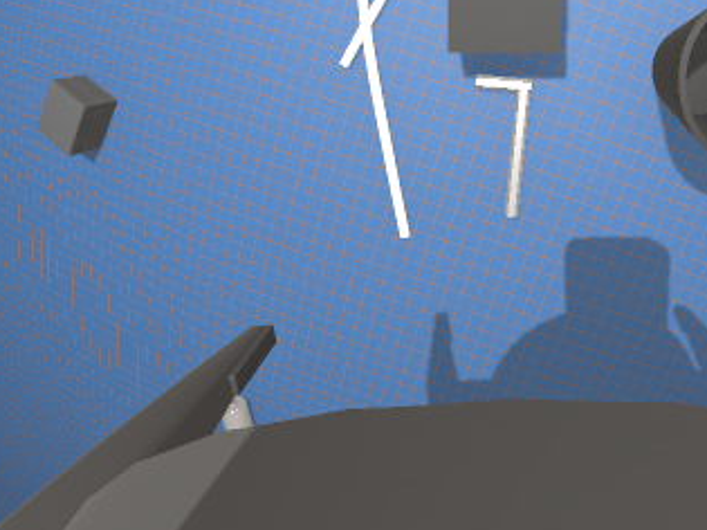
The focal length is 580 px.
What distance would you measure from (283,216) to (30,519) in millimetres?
304

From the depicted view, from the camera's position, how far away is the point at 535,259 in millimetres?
323

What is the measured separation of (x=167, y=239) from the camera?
0.391 metres

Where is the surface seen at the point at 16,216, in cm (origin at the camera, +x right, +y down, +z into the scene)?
(-28.4, -3.2, 43.3)

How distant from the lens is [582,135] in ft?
0.955

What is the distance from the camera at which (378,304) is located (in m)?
0.362

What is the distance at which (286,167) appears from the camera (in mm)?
347

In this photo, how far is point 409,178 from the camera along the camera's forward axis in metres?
0.328

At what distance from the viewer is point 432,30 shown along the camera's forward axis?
0.295m

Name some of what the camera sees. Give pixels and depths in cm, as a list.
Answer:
- hex key [517, 131]: 29.5 cm
- cube [77, 115]: 33.9 cm

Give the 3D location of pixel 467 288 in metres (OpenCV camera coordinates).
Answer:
(0.068, 0.014, 0.342)

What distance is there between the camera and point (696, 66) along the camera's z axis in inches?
10.05
